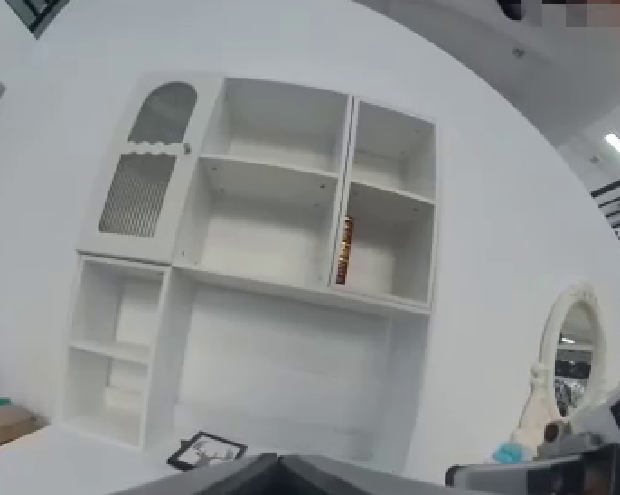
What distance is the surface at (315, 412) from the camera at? 80.3cm
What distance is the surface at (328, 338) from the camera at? 88.8cm
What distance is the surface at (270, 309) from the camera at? 88.9cm
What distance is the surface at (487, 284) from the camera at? 104.1cm
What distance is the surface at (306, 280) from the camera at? 93.3cm
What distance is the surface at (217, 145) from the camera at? 90.3cm
